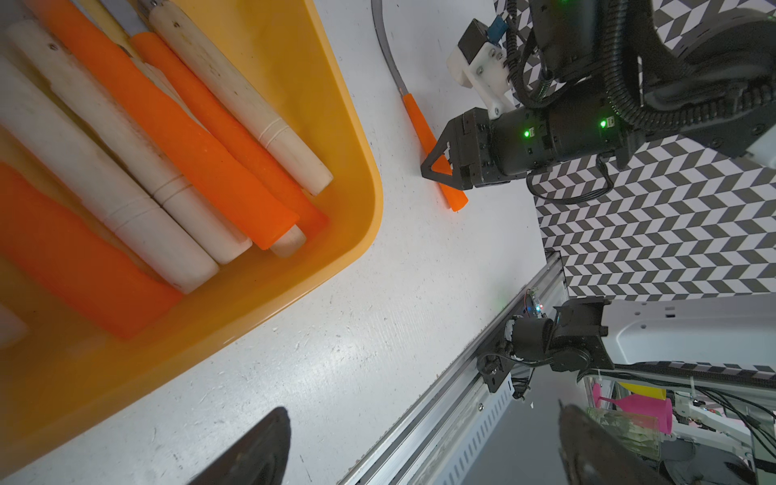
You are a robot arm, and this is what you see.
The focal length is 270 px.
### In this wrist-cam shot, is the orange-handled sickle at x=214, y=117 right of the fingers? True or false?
false

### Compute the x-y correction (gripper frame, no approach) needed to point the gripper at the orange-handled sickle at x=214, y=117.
4.7 inches to the left and 3.3 inches up

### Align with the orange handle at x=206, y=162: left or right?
left

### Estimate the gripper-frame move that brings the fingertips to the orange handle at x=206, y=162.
4.3 inches to the left, 2.5 inches up and 3.7 inches forward

